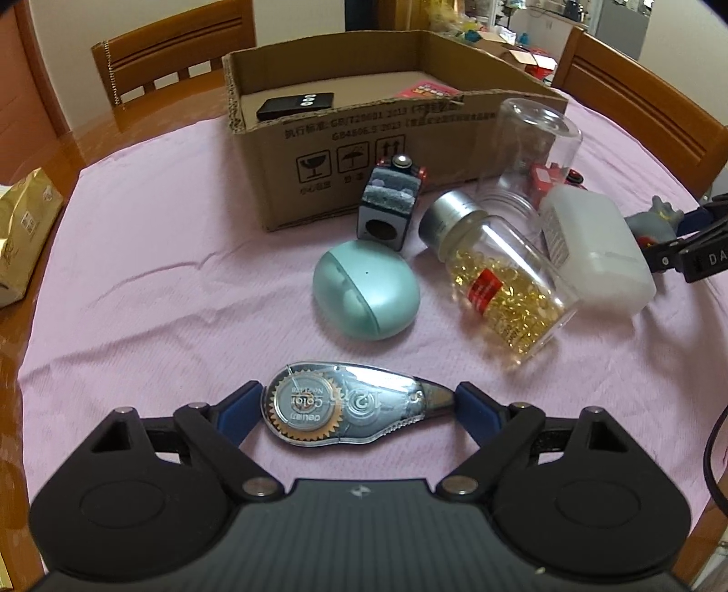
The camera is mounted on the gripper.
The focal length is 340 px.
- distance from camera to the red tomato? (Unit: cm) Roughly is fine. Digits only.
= can't see any red tomato
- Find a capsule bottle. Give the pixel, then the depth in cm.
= (496, 283), 15 cm
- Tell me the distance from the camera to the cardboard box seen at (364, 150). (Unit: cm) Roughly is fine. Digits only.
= 18
